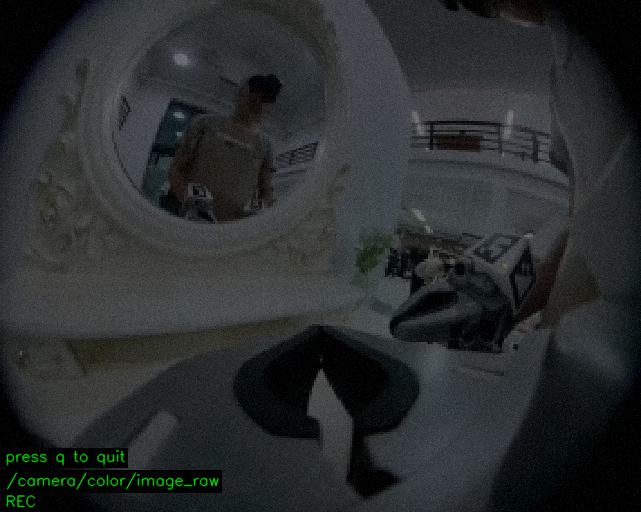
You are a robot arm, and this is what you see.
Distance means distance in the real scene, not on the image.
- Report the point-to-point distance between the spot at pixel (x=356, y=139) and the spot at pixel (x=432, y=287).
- 44.3 cm
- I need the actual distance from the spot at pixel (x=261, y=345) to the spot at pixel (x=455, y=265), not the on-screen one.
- 23.7 cm
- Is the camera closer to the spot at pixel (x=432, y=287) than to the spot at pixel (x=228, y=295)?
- yep
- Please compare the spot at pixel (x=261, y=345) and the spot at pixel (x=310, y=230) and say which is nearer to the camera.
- the spot at pixel (x=261, y=345)
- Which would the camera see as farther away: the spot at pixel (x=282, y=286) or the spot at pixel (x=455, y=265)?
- the spot at pixel (x=282, y=286)
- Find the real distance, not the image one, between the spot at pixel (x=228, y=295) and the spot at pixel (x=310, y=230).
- 22.9 cm
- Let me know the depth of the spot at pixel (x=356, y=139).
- 38.3 cm
